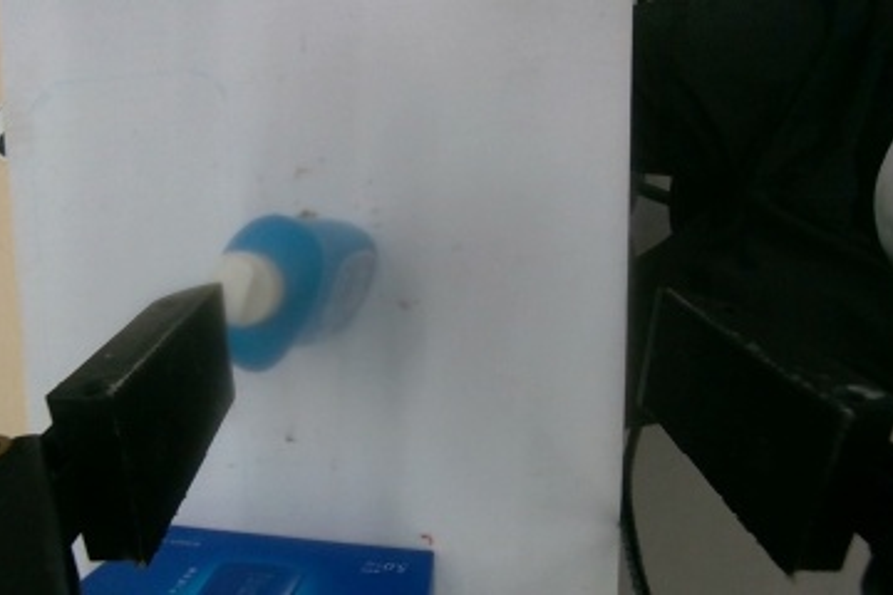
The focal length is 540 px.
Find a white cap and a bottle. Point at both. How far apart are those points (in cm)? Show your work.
White cap: pixel (249, 276), depth ≈ 22.4 cm
Bottle: pixel (296, 266), depth ≈ 25.1 cm
Offset in the image plane ≈ 1.6 cm
Depth offset = 25.1 - 22.4 = 2.7 cm
Total distance = √(offset in the image plane² + depth offset²) = √(1.6² + 2.7²) = 3.1 cm
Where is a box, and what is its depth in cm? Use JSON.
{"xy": [212, 564], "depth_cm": 40.7}
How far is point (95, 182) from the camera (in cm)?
44.7
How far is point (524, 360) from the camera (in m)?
0.404
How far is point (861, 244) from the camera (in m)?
0.424
